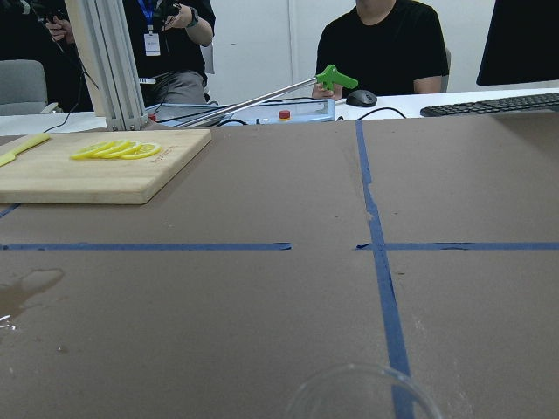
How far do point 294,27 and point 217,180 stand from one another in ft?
7.149

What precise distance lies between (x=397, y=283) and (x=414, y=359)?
2.74 inches

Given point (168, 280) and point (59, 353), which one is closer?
point (59, 353)

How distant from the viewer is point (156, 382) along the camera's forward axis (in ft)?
0.732

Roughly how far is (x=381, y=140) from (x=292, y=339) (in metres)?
0.399

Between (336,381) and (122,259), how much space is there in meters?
0.211

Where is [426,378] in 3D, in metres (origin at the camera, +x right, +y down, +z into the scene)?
(0.077, 0.090, 0.213)

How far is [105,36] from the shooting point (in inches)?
25.18

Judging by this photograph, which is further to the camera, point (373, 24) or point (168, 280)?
point (373, 24)

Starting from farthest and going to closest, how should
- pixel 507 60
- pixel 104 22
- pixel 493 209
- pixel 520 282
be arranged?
pixel 507 60, pixel 104 22, pixel 493 209, pixel 520 282

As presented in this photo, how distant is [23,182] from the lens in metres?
0.477

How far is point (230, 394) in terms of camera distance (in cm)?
21.3

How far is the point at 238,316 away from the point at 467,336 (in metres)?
0.141

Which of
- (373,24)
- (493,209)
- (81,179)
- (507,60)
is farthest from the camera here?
(373,24)

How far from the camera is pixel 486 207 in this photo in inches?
14.86

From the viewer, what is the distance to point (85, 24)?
0.636m

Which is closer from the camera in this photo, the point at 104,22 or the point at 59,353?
the point at 59,353

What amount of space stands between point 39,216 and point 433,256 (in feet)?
1.299

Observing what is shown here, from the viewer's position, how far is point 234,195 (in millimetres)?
443

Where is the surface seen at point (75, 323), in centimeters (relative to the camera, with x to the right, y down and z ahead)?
(-13.8, 7.8, 27.2)

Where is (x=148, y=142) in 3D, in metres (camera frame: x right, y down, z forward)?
(-0.193, -0.096, 0.593)

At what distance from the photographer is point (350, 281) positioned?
29.2 centimetres

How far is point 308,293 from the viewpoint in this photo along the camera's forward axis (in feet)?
0.928
